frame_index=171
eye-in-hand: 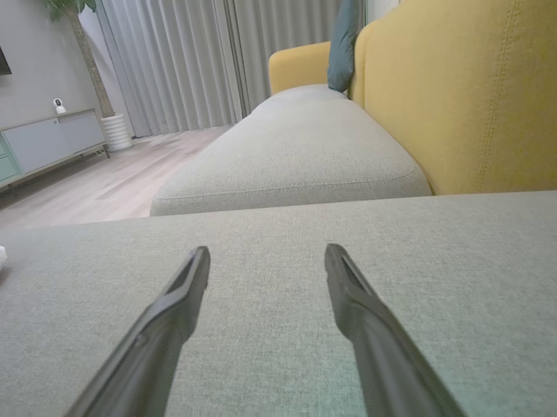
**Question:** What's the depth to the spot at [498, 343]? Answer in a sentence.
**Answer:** In camera coordinates, the spot at [498, 343] has a depth of 140 mm.

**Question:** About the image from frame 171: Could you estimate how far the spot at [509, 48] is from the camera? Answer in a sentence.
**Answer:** From where the picture was taken, the spot at [509, 48] is about 363 mm away.

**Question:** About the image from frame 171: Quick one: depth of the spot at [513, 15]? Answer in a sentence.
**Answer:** The spot at [513, 15] has a depth from the camera of 353 mm.

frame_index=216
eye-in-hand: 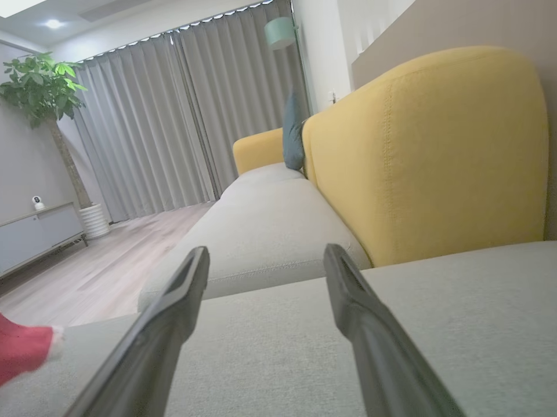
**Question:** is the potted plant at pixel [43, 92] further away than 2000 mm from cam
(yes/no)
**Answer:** yes

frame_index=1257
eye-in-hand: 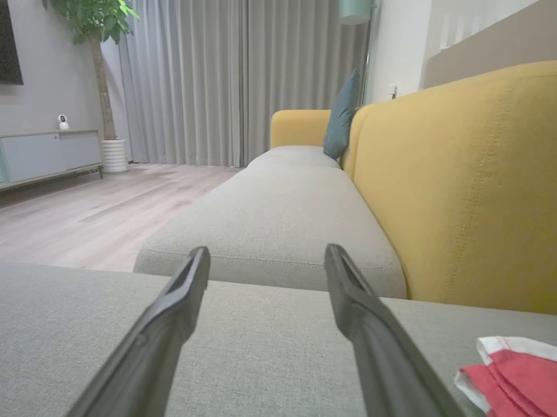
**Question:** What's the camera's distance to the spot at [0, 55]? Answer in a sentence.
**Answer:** The image puts the spot at [0, 55] at a depth of 2065 mm.

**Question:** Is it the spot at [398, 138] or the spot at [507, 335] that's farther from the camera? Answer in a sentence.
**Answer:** From the camera's viewpoint, the farther of the spot at [398, 138] and the spot at [507, 335] is the spot at [398, 138].

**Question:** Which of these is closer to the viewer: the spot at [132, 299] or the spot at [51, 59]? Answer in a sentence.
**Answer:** Between the spot at [132, 299] and the spot at [51, 59], the lens is nearest to the spot at [132, 299].

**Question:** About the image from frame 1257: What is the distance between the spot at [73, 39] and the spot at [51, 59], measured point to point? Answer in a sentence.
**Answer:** The straight-line distance between the spot at [73, 39] and the spot at [51, 59] is 392 mm.

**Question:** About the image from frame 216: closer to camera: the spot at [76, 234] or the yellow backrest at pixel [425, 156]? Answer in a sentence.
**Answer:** The nearer to the camera, of the spot at [76, 234] and the yellow backrest at pixel [425, 156], is the yellow backrest at pixel [425, 156].

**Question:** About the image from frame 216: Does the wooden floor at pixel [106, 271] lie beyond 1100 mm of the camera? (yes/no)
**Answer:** yes

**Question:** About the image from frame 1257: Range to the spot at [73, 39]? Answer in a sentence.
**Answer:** Measured from the camera, the spot at [73, 39] is 2841 mm away.

